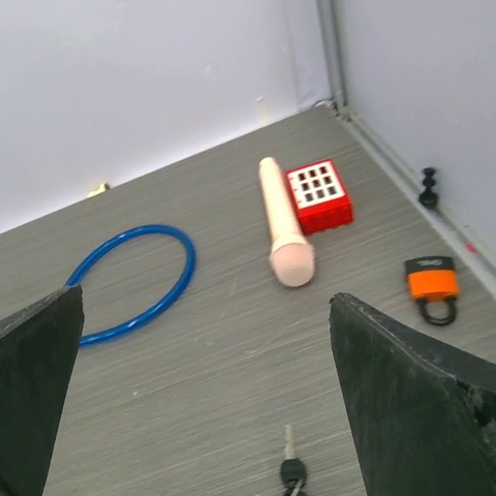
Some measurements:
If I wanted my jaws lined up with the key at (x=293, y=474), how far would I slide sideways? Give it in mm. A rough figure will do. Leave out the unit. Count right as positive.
73
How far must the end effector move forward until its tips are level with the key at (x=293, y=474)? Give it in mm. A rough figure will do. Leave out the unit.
9
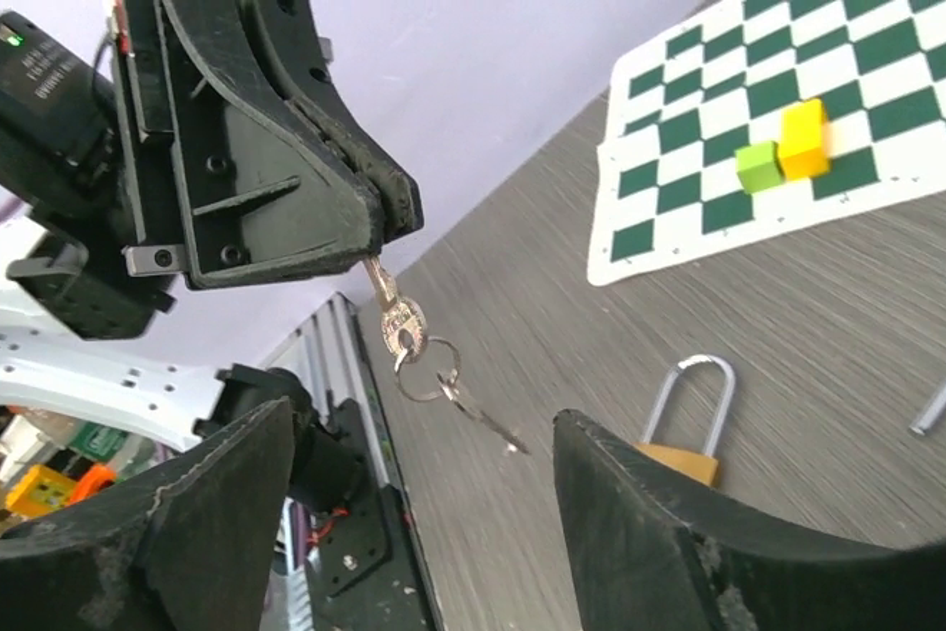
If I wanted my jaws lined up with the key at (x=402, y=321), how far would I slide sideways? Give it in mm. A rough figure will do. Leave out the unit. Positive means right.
-4
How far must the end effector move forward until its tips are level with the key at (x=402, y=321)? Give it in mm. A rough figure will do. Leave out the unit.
26
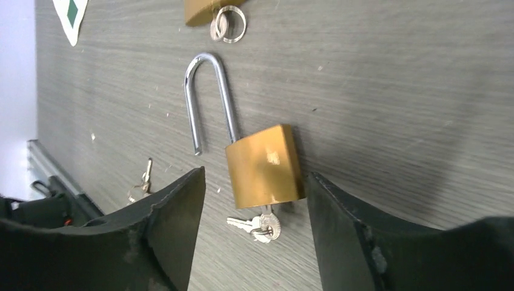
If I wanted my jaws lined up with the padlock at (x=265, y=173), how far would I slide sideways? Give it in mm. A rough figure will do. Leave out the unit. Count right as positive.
7
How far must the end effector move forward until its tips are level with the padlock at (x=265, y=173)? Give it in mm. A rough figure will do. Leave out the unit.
7
